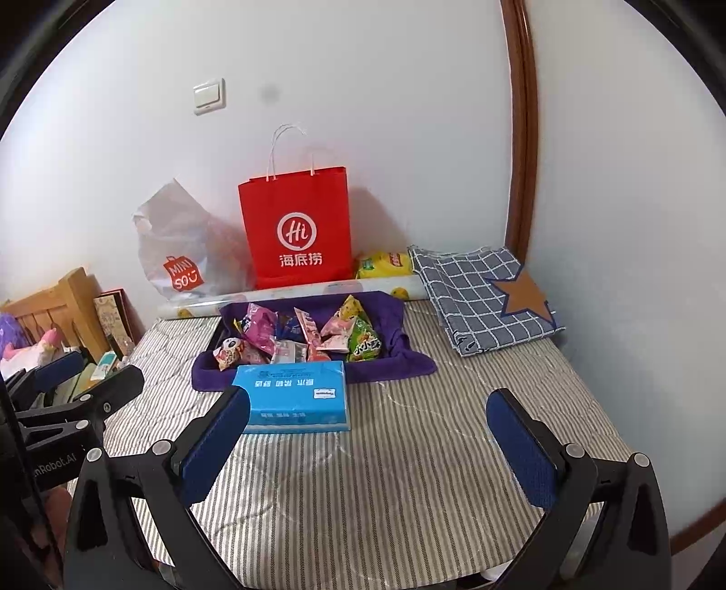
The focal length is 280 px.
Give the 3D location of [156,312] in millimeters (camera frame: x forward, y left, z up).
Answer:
(749, 720, -12)

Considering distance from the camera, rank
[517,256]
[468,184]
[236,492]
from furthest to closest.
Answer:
[517,256] → [468,184] → [236,492]

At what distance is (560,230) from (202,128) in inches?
36.04

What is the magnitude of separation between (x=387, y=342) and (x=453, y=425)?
6.70 inches

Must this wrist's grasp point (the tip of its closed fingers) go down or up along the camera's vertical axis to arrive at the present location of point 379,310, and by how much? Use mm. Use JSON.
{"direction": "up", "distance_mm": 34}

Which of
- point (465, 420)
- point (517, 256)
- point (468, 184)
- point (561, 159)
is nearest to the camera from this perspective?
point (465, 420)

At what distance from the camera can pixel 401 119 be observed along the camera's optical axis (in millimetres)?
555

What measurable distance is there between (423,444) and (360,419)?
91mm

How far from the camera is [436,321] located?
54.7cm

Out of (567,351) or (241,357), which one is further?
(567,351)

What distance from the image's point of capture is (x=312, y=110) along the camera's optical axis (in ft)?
1.716

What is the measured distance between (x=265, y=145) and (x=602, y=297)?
825 mm

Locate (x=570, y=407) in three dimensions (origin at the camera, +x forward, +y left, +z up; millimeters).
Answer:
(337, -319, -156)

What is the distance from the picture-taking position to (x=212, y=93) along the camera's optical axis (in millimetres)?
448

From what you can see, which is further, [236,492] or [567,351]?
[567,351]

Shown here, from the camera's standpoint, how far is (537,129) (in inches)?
20.06

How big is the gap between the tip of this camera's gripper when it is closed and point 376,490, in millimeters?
222

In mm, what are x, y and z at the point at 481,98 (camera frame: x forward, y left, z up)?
(522, -290, 540)

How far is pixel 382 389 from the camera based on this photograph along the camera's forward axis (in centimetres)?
40.5

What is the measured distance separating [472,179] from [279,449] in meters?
0.730

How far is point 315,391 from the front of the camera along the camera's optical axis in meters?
0.327

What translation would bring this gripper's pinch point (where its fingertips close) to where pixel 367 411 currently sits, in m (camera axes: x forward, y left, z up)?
(0.242, 0.002, -0.106)

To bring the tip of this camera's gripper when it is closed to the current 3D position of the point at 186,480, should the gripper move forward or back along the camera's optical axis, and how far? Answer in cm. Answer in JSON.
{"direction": "back", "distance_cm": 7.4}

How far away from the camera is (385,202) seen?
66.5cm

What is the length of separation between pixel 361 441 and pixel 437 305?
0.944 ft

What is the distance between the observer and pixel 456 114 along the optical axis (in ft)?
1.803

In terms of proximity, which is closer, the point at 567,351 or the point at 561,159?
the point at 561,159
